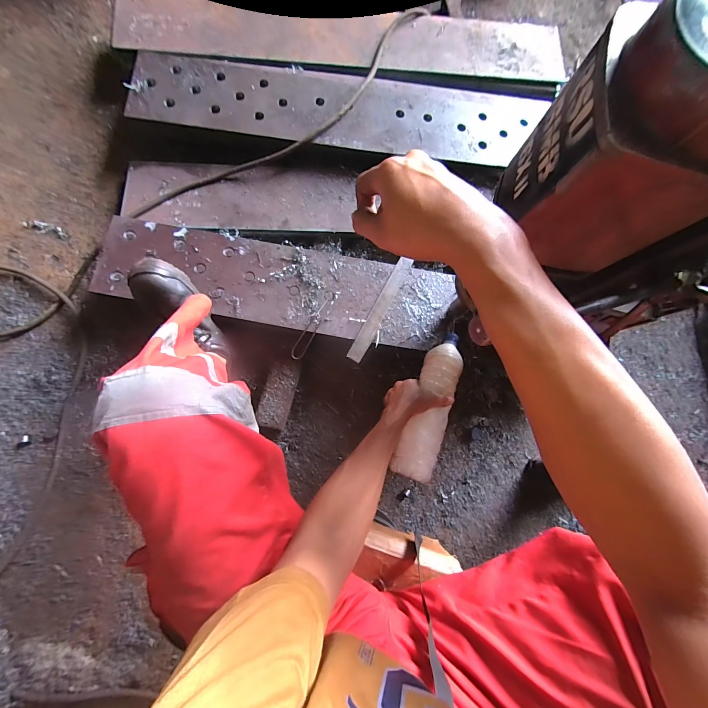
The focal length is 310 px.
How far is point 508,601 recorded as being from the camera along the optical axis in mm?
421

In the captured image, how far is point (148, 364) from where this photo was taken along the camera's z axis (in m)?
0.27

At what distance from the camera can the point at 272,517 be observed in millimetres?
344

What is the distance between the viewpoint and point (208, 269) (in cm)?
69.3

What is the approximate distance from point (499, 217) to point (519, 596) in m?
0.48

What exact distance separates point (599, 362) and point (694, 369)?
1075mm

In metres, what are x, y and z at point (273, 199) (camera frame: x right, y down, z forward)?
(-0.208, -0.401, 0.807)

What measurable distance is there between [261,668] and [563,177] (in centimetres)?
42.2

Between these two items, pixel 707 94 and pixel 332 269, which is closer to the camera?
pixel 707 94

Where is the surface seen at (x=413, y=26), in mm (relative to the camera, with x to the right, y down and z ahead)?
(169, -927, 881)

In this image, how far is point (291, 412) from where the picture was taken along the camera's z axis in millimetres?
777

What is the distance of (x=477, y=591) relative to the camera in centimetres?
45.6

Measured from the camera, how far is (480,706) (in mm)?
365

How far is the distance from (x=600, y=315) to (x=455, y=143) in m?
0.60

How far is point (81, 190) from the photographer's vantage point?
810 millimetres

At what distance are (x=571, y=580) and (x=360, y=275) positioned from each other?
0.64 m

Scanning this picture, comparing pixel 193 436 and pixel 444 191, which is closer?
pixel 444 191

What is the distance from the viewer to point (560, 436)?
0.22 meters

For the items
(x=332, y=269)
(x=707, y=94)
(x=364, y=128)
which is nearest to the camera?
(x=707, y=94)

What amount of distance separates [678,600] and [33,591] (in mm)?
1061

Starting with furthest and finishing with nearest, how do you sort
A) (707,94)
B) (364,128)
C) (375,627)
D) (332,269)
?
(364,128), (332,269), (375,627), (707,94)

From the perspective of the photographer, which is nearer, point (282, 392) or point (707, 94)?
point (707, 94)

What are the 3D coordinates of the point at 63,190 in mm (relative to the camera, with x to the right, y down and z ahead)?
(-749, -421, 804)
